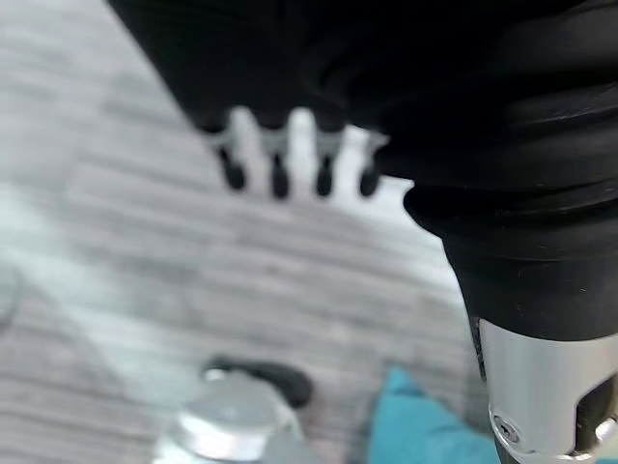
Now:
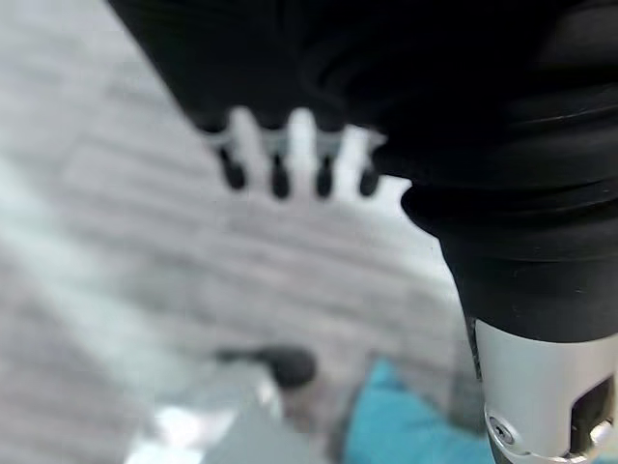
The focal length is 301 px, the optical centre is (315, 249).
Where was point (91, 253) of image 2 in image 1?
[97, 272]
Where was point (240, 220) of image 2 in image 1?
[247, 233]
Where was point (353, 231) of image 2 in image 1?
[360, 239]
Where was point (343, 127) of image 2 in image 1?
on the gripper
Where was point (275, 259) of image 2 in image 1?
[284, 270]
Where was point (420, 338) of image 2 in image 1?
[432, 344]
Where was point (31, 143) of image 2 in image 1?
[31, 162]
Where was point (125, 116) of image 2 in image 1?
[126, 132]
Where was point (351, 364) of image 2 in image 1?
[365, 373]
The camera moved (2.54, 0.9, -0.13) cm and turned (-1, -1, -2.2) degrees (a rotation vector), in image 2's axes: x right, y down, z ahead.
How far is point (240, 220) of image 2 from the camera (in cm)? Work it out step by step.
In image 1: (247, 233)
Lens distortion: small
Without the rotation = (247, 233) rotated by (1, 1, 2.2) degrees = (253, 225)
Parallax in x = 253 - 240 = 13 px
Pixels from centre = 253 - 315 = -62 px
Depth = (focal length × move right - pixels from centre × move ahead) / parallax = (301 × 2.54 - (-62) × (-0.13)) / 13 = (764.54 - 8.06) / 13 = 756.48 / 13 = 58.2 cm
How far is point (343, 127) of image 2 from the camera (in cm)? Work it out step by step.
In image 1: it moves with the camera, so can't triangulate
Estimated depth ≈ 12.5 cm
